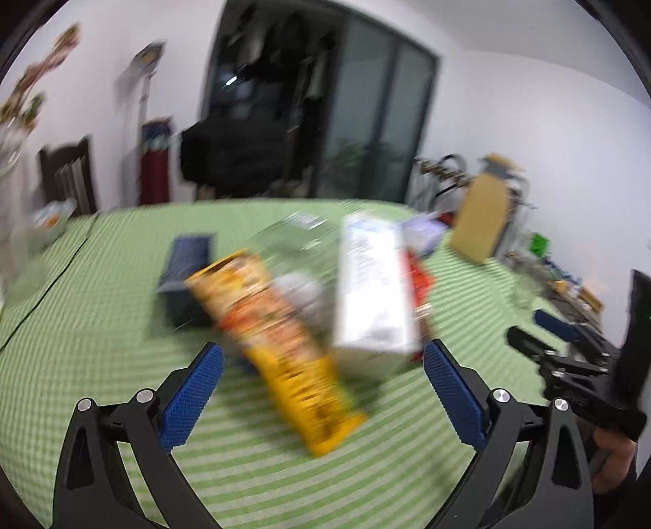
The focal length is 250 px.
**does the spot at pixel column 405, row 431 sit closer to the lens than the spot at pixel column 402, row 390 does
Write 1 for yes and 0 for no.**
1

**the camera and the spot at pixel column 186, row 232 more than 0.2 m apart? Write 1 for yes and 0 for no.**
1

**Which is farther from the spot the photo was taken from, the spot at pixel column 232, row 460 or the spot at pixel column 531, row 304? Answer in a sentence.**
Between the spot at pixel column 232, row 460 and the spot at pixel column 531, row 304, the greater distance from the camera belongs to the spot at pixel column 531, row 304.

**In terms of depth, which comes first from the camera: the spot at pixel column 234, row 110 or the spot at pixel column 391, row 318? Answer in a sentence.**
Between the spot at pixel column 391, row 318 and the spot at pixel column 234, row 110, the nearer to the camera turns out to be the spot at pixel column 391, row 318.

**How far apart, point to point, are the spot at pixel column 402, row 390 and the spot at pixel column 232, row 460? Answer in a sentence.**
Between the spot at pixel column 402, row 390 and the spot at pixel column 232, row 460, the distance is 0.190 m.

